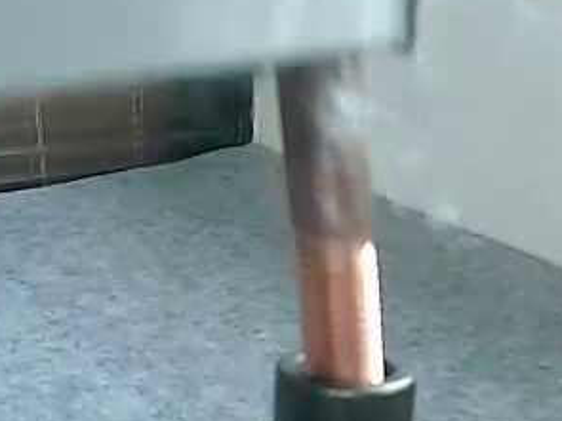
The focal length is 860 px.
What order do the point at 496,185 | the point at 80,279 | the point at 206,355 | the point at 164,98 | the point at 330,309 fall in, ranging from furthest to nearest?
1. the point at 164,98
2. the point at 496,185
3. the point at 80,279
4. the point at 206,355
5. the point at 330,309

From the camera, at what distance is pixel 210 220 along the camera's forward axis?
642 millimetres

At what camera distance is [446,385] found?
1.383 feet

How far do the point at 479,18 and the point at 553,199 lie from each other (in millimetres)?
135

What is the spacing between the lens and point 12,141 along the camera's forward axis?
0.711m

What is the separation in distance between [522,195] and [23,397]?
1.140 feet

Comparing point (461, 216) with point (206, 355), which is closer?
point (206, 355)

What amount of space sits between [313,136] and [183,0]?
30 millimetres

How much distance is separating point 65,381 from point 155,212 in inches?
9.42

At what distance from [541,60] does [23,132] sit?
40.4 centimetres

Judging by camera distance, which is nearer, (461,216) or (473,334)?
(473,334)

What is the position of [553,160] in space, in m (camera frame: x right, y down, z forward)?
(0.181, -0.034, 0.560)

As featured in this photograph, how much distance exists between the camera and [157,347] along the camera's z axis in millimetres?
461

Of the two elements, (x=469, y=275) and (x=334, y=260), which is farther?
(x=469, y=275)

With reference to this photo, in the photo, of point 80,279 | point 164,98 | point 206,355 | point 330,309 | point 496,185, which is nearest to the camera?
point 330,309

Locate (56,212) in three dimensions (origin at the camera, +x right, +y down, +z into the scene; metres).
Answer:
(-0.161, 0.003, 0.652)

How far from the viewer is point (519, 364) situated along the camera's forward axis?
1.443 ft

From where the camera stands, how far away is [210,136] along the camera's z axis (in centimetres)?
80.2

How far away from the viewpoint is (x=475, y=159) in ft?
2.014

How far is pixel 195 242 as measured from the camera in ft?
1.959

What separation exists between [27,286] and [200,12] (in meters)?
0.481

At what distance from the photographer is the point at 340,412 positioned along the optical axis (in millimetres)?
101

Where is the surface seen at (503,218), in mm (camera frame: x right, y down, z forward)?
(159, 5, 601)
